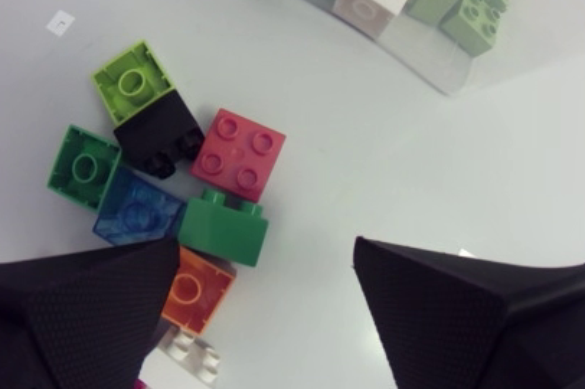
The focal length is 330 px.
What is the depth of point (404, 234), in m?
0.156
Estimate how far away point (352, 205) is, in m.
0.156
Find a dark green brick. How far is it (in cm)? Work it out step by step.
Location: (224, 229)
Endpoints: (184, 213), (262, 238)
Size in the image = sqrt((262 - 184)^2 + (238 - 213)^2) = 82 px
True size: about 3.1 cm
Distance = focal length * true size / size in the image = 330 * 3.1 / 82 = 12.5 cm
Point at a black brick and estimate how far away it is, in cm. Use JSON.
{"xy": [157, 134], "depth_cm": 12.3}
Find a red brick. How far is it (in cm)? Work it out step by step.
Location: (241, 153)
Endpoints: (204, 140), (271, 170)
Size in the image = sqrt((271 - 204)^2 + (170 - 140)^2) = 73 px
True size: about 3.1 cm
Distance = focal length * true size / size in the image = 330 * 3.1 / 73 = 14.0 cm
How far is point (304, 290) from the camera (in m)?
0.148
